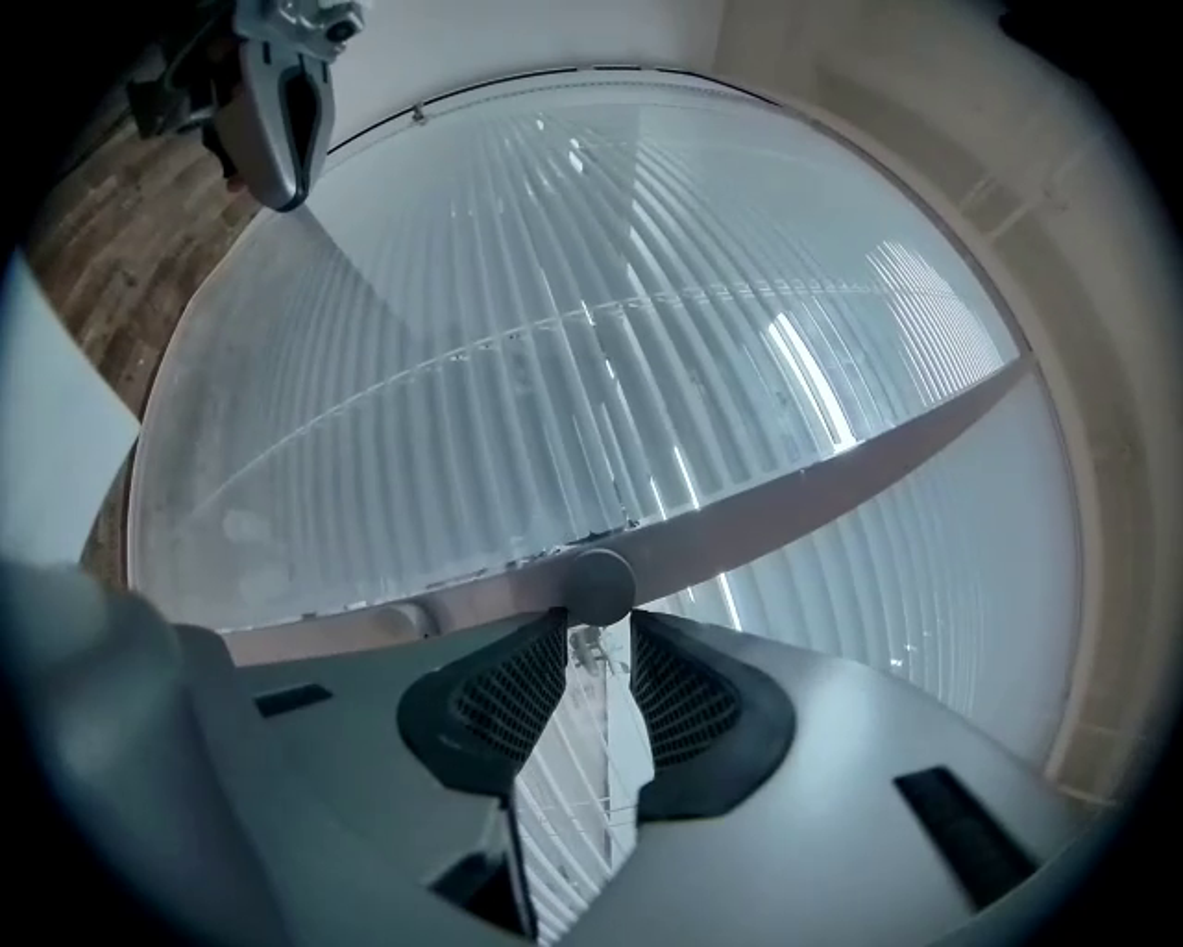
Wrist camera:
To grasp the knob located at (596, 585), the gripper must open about 1.1 inches.
